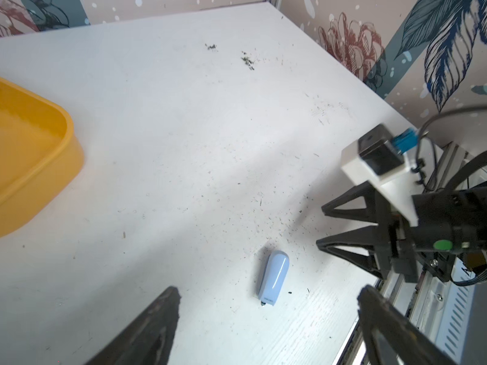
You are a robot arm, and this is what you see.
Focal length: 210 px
Question: Distance from the jaw tips to the yellow tray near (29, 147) along the approach axis (centimetres)?
Answer: 21

Question: State whether the yellow tray appears left or right of the gripper.
Answer: left

